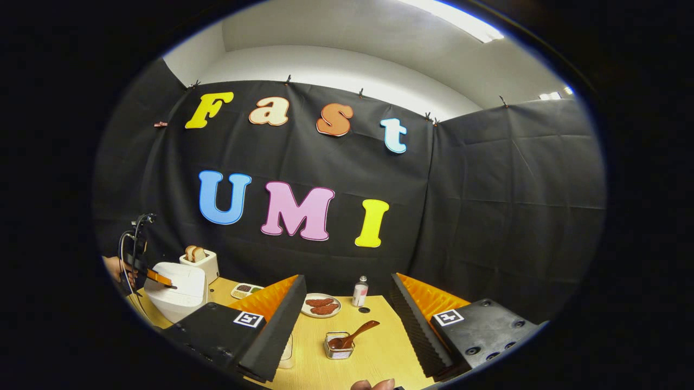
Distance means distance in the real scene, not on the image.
how far away is the spot at pixel (376, 155) from the spot at pixel (375, 88) Answer: 31.6 in
Please compare the spot at pixel (450, 180) and the spot at pixel (250, 137) and say which is nearer to the camera. Answer: The spot at pixel (250, 137)
The spot at pixel (376, 155) or the spot at pixel (475, 205), which one's closer? Answer: The spot at pixel (475, 205)
The spot at pixel (375, 88) closer than the spot at pixel (353, 140)? Yes or no? Answer: No
